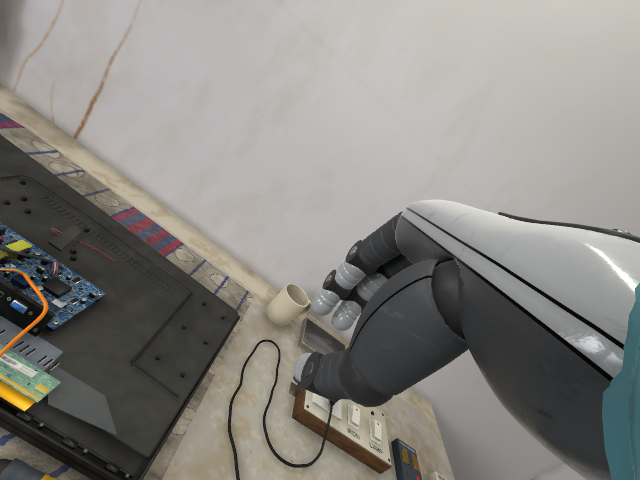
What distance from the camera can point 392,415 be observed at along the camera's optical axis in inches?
33.35

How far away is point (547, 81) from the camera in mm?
656

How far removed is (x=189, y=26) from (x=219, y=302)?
2.097 ft

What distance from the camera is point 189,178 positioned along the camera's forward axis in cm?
80.0

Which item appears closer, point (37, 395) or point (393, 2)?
point (37, 395)

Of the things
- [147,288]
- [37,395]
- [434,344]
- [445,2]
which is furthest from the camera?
[445,2]

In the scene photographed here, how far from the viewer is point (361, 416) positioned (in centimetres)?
69.4

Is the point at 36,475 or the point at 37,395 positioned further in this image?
the point at 37,395

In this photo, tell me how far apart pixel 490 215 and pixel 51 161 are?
90.5 centimetres

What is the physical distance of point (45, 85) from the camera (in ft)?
2.407

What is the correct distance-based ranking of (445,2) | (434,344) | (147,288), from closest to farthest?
(434,344), (147,288), (445,2)

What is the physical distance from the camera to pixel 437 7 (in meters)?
0.619

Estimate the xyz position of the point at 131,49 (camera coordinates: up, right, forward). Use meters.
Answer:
(0.456, -0.451, 0.689)

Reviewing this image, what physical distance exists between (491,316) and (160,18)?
0.893 meters

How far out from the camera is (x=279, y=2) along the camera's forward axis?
2.081ft

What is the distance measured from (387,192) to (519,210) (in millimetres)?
355

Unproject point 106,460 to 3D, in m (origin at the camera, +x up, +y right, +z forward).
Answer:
(-0.269, -0.260, 0.351)

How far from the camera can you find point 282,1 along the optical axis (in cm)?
63.3

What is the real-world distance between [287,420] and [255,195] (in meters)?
0.552

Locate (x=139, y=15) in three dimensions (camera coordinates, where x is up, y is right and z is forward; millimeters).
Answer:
(516, -415, 662)

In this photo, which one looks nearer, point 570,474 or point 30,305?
point 30,305

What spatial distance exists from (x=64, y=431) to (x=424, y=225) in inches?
18.90

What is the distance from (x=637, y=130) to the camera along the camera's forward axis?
68.0 cm
